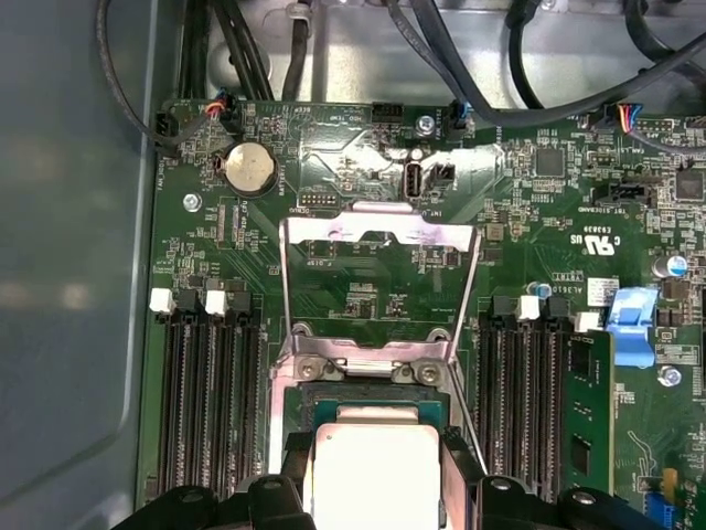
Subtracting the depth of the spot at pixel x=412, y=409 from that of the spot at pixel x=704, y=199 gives 0.9 in.
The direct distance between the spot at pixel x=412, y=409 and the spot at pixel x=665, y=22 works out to 8.2 in.
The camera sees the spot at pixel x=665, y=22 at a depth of 7.8 in.
